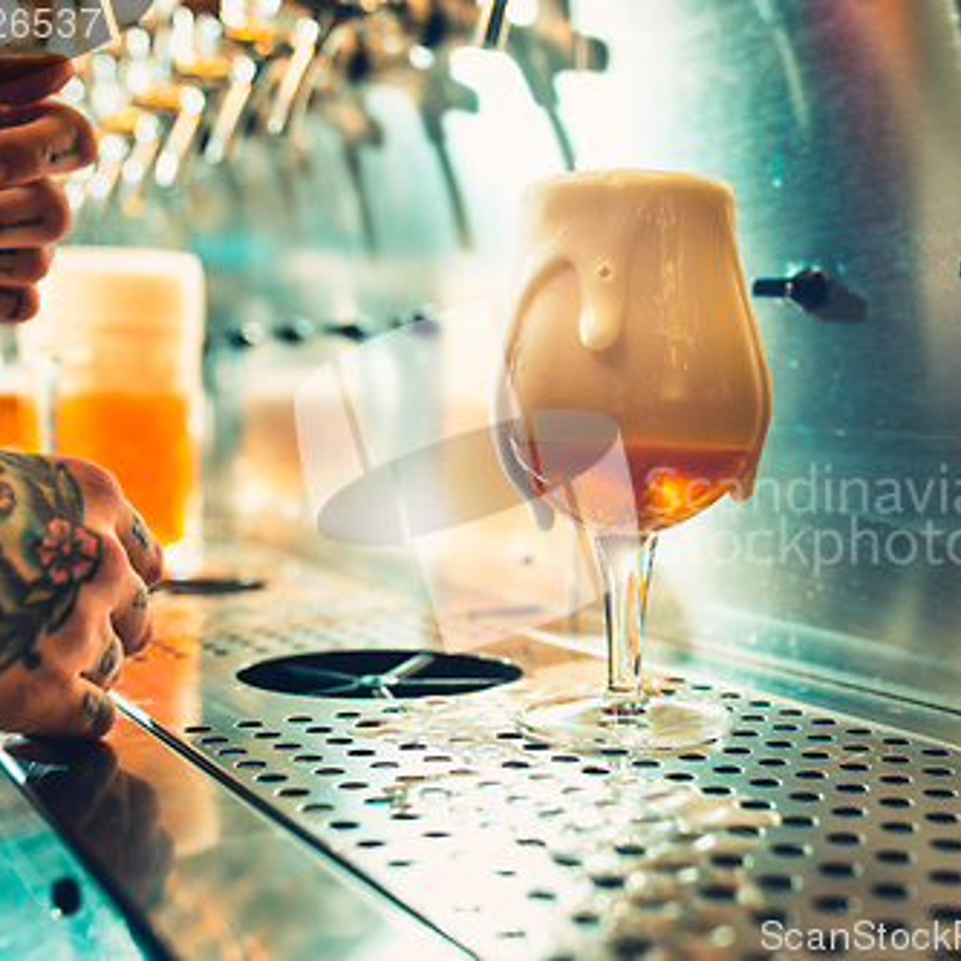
Query: Tell me if the blurred beer glass in background at (128, 379) is wider than 200 millimeters.
Result: No.
Query: Width of the beer glass stem please. Report lengths in mm.
Result: My estimate is 11 millimeters.
Query: Please tell me whether the blurred beer glass in background at (128, 379) or the beer glass stem is farther from the camera.
Result: It would be the blurred beer glass in background.
Query: Guess the length of the beer glass stem. Report lengths in mm.
Result: About 47 millimeters.
Query: How long is the blurred beer glass in background at (128, 379) in mm?
Result: I'd put the blurred beer glass in background at (128, 379) at 155 millimeters.
